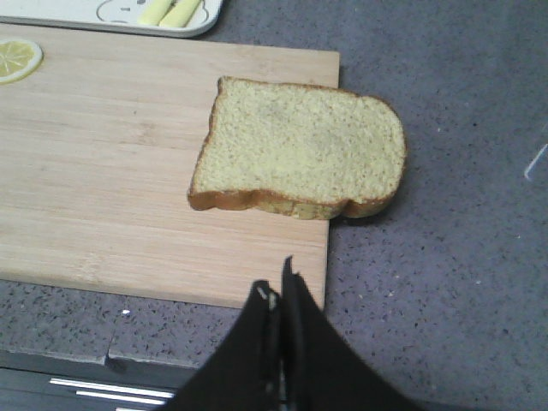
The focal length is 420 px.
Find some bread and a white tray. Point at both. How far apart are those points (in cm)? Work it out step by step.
Bread: at (297, 150), depth ≈ 29.3 cm
White tray: at (94, 14), depth ≈ 43.0 cm
Difference across the image ≈ 24.8 cm
Depth difference = 43.0 - 29.3 = 13.7 cm
Total distance = sqrt(difference across the image^2 + depth difference^2) = sqrt(24.8^2 + 13.7^2) = 28.3 cm
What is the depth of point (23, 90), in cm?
34.9
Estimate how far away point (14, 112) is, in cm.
33.5
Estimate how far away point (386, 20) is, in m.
0.435
